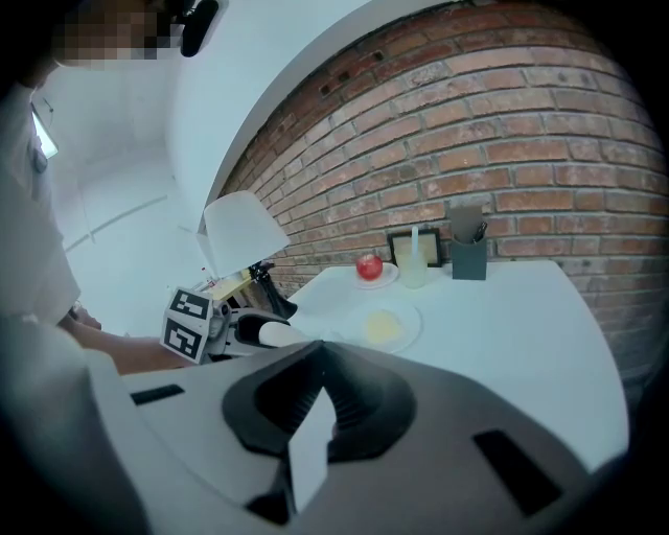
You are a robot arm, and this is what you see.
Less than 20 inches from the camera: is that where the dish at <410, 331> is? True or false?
True

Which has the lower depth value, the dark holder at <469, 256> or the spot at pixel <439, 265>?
The dark holder at <469, 256>

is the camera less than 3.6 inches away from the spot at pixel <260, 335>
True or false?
False

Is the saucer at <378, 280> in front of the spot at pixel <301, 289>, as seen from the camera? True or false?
True

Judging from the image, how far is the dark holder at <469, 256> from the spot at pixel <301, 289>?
~19.8 inches

